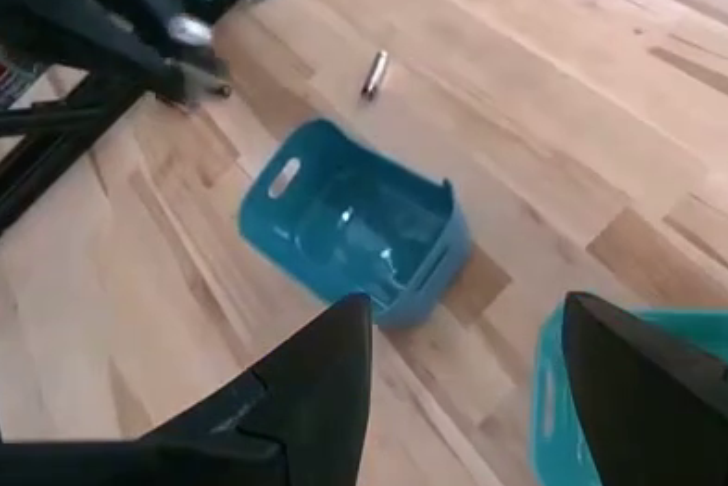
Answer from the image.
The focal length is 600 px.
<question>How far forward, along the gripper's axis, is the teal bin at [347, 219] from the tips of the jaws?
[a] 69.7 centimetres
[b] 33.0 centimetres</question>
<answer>[b] 33.0 centimetres</answer>
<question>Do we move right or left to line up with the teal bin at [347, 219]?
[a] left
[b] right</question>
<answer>[a] left</answer>
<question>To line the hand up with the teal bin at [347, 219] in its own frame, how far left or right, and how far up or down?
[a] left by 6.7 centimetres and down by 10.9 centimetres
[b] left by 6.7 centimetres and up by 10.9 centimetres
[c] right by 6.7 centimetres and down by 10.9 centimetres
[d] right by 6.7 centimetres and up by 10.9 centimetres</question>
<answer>[a] left by 6.7 centimetres and down by 10.9 centimetres</answer>
